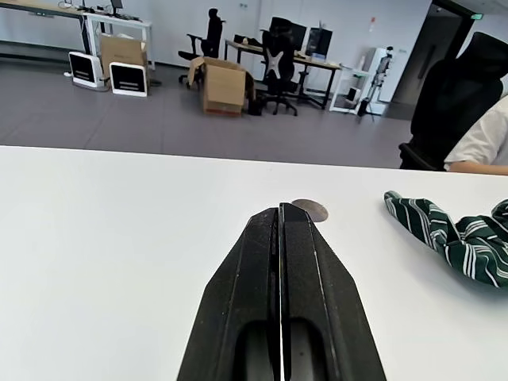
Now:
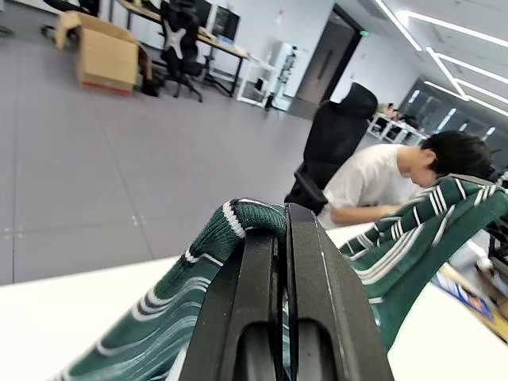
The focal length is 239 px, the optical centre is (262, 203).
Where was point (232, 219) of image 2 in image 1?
moved
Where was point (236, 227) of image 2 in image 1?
moved
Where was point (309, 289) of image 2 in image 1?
on the gripper
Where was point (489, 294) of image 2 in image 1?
out of view
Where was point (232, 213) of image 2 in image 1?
moved
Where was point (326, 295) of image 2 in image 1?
on the gripper
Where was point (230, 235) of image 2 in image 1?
moved
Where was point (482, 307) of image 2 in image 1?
out of view
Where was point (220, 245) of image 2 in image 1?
moved
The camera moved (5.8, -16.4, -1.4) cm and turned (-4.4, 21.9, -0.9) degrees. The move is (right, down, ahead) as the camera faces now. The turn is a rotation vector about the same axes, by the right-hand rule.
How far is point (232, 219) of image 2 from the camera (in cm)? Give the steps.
In image 1: it moved, so can't triangulate
Depth by eye ≈ 7.5 cm
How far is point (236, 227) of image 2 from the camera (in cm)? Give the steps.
In image 1: it moved, so can't triangulate
Depth by eye ≈ 7.5 cm
